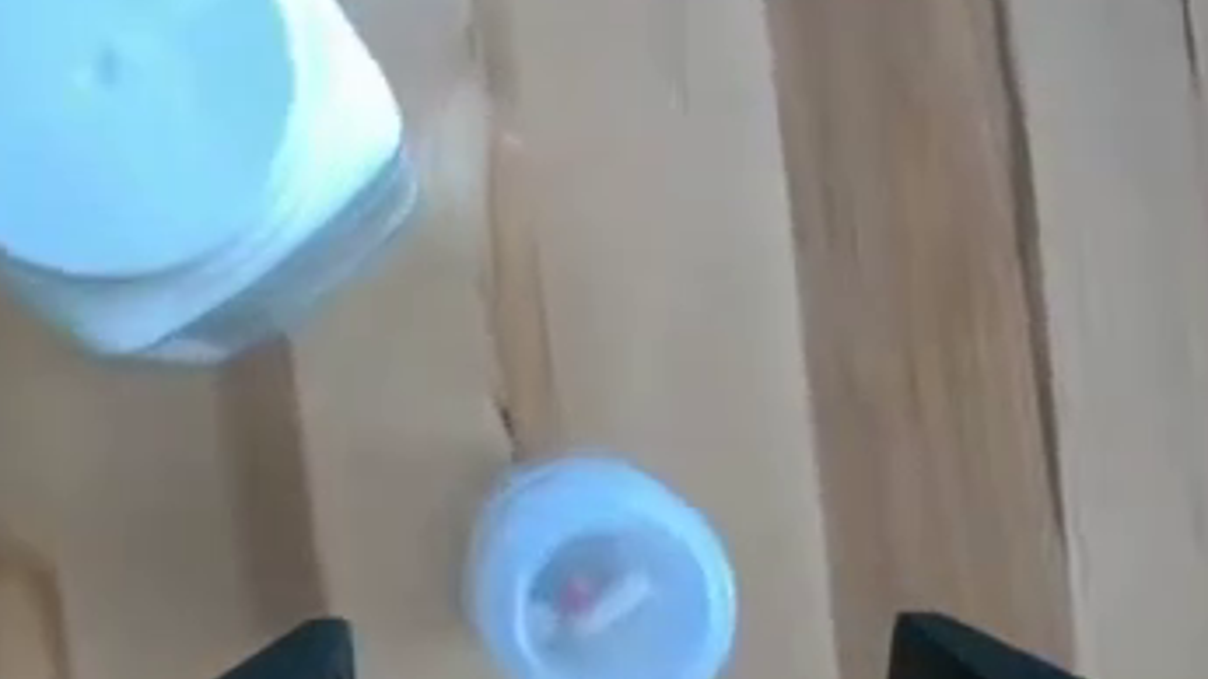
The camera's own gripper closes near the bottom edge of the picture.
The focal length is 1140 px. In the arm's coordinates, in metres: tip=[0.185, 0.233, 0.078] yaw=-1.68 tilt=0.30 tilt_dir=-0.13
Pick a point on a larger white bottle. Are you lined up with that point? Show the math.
Larger white bottle: pixel (148, 106)
Where the gripper would land: (597, 556)
Offset right in the image ≈ -0.048 m
Offset up in the image ≈ 0.053 m
Image right, in the arm's axes = (cos(yaw), sin(yaw)) = (cos(-1.68), sin(-1.68)) = (-0.109, -0.994)
Image up, in the arm's axes = (-sin(yaw), cos(yaw)) = (0.994, -0.109)
Move = offset right × image right + offset up × image up = -0.048 × (-0.109, -0.994) + 0.053 × (0.994, -0.109) = (0.058, 0.042) m
Target = tip + move = (0.185, 0.233) + (0.058, 0.042) = (0.243, 0.275) m
Distance to move = √(0.058² + 0.042²) = 0.072 m
Lined up (within 0.02 m)? 0.072 ≥ 0.02, so no
